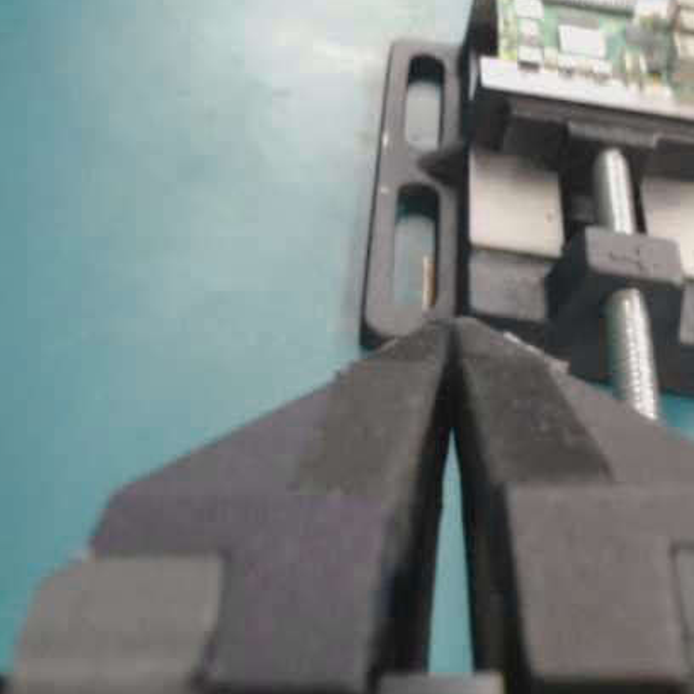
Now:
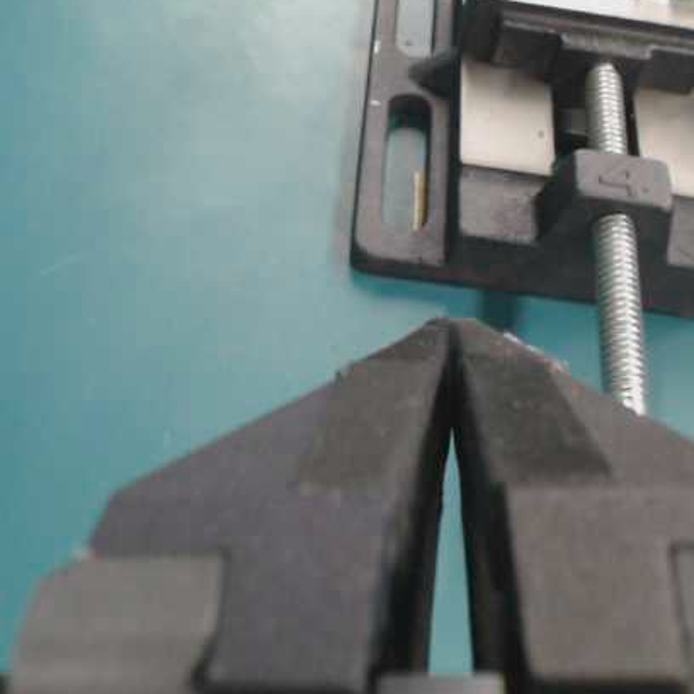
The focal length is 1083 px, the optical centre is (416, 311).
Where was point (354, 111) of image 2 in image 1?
[363, 198]
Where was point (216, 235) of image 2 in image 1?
[225, 315]
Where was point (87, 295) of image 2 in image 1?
[94, 370]
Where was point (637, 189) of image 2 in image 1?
[647, 265]
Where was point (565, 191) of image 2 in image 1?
[576, 270]
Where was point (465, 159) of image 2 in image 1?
[475, 239]
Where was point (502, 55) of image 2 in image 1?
[510, 143]
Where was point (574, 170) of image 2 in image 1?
[584, 247]
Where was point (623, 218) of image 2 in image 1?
[635, 293]
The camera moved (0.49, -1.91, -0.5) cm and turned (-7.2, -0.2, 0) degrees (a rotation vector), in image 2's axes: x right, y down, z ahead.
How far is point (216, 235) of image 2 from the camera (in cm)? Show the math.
In image 1: (225, 315)
Lens distortion: small
With the camera's turn undone = (225, 315) rotated by (7.2, 0.2, 0) degrees = (227, 178)
Shift in y = 178 - 235 = -57 px
Pixels from centre = 178 - 311 = -133 px
Depth = (focal length * move down - pixels from centre * move ahead) / shift = (1083 * (-1.91) - (-133) * (-0.5)) / (-57) = (-2068.53 - 66.5) / (-57) = -2135.03 / (-57) = 37.5 cm
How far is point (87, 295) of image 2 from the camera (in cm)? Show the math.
In image 1: (94, 370)
Lens distortion: small
With the camera's turn undone = (94, 370) rotated by (7.2, 0.2, 0) degrees = (98, 234)
Shift in y = 234 - 295 = -61 px
Pixels from centre = 234 - 311 = -77 px
Depth = (focal length * move down - pixels from centre * move ahead) / shift = (1083 * (-1.91) - (-77) * (-0.5)) / (-61) = (-2068.53 - 38.5) / (-61) = -2107.03 / (-61) = 34.5 cm
